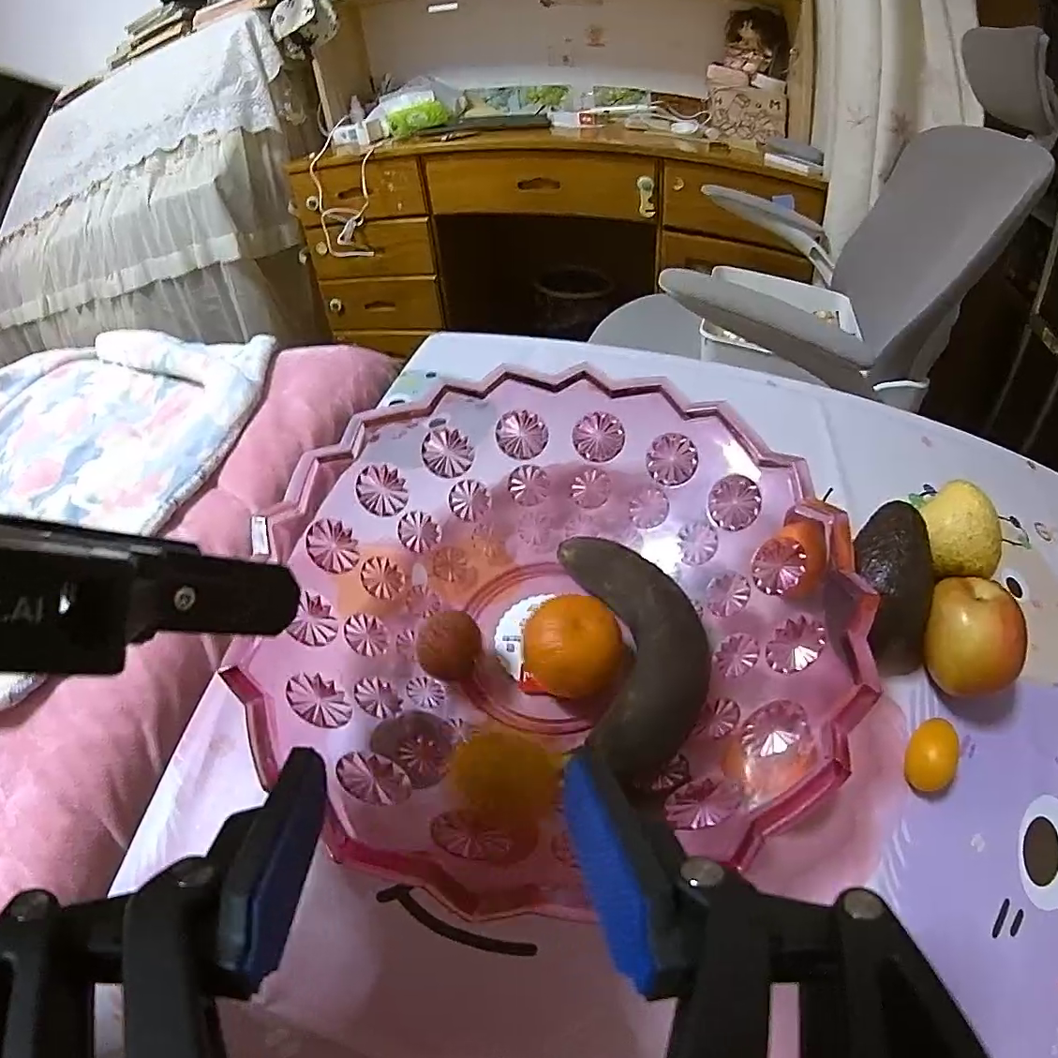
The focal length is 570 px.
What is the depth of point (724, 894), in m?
0.07
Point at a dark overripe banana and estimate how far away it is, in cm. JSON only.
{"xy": [657, 642], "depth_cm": 23.1}
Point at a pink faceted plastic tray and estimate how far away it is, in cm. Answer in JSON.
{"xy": [535, 436], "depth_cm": 31.0}
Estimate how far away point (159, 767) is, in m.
0.47
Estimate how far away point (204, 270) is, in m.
1.19
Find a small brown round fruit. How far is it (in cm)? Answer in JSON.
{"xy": [449, 644], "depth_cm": 26.1}
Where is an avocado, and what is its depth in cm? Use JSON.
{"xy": [891, 576], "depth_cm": 21.3}
